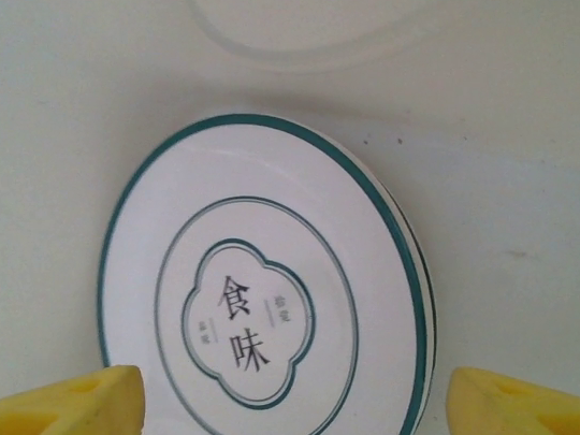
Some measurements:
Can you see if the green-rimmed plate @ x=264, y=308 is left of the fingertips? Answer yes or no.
yes
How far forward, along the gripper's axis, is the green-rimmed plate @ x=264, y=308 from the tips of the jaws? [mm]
80
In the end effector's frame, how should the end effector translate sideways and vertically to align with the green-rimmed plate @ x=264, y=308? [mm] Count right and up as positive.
(-14, -38)
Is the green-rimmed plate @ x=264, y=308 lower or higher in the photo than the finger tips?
higher
